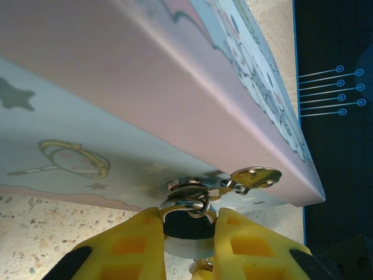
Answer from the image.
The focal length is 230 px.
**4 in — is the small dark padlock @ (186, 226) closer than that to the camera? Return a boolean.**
true

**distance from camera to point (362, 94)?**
541 mm

